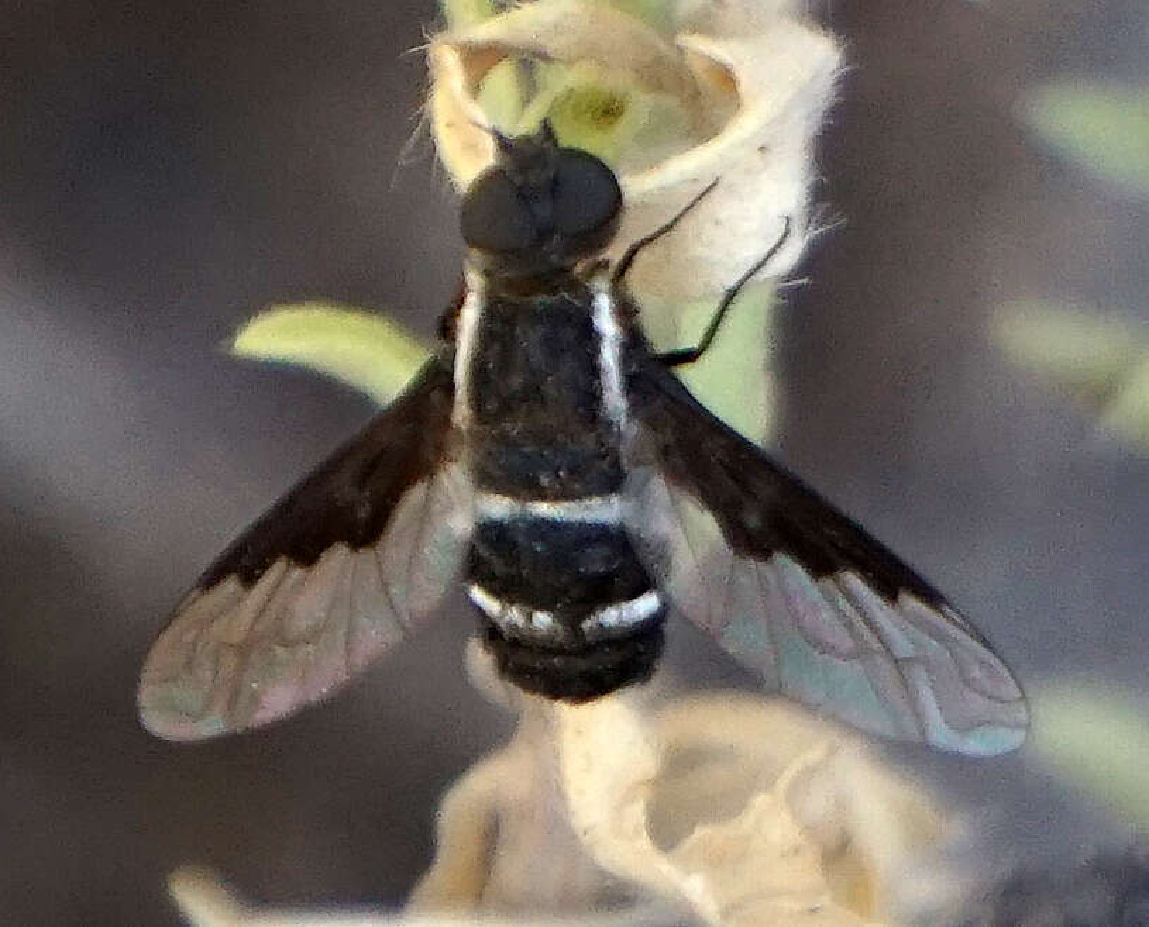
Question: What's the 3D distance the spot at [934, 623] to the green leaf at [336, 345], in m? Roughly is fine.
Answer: 0.01 m

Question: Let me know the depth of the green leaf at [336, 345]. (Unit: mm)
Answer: 41 mm

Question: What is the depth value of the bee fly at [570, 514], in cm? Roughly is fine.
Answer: 4 cm

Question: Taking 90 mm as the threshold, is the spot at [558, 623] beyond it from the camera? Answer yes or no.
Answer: no

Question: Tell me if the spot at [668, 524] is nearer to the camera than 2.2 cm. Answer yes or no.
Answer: no

